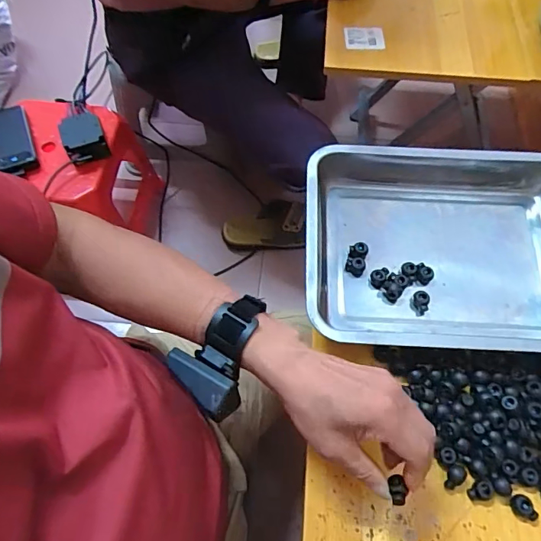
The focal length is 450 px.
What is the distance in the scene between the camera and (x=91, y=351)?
14.35 inches

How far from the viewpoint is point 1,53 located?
1.247 m

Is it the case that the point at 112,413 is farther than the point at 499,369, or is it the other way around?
the point at 499,369

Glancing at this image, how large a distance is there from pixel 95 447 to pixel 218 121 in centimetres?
66.6

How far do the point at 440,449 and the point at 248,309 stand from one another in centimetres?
22.3

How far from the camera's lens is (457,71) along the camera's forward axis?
64.6 centimetres

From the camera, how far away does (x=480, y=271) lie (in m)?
0.511

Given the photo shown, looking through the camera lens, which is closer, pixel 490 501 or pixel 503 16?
pixel 490 501

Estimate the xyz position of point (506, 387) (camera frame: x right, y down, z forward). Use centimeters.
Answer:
(23.1, 11.4, 43.5)

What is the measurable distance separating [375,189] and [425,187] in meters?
0.062

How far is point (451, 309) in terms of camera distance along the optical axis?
0.485 m

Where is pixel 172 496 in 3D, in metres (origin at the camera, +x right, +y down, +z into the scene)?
(-0.076, 0.175, 0.345)

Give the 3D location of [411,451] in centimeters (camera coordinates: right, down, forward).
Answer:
(10.2, 13.1, 32.2)

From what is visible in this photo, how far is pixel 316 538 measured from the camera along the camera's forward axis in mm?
392

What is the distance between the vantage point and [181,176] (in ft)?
3.749

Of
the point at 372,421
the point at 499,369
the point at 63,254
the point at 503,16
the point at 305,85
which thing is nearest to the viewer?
the point at 372,421

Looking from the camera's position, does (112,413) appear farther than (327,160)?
No

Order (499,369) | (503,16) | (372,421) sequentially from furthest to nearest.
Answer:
(503,16) > (499,369) > (372,421)

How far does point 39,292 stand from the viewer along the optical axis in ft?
1.108

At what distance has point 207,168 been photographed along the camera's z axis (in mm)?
1122

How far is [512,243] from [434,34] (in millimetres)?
381

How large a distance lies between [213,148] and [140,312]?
722 mm

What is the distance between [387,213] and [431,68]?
26.4cm
